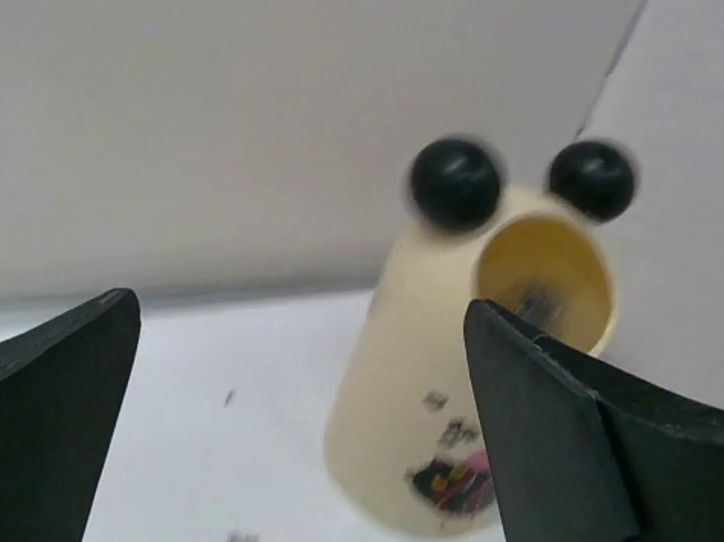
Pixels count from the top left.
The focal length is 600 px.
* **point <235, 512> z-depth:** 0.572 m
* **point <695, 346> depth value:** 0.778 m
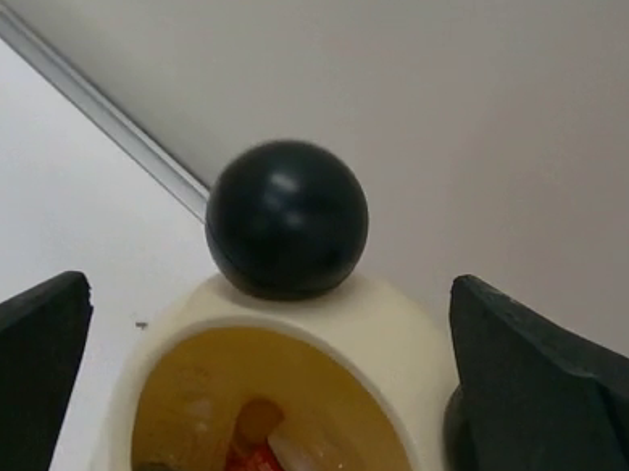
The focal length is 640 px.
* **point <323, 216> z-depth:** 0.261 m
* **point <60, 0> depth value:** 0.769 m
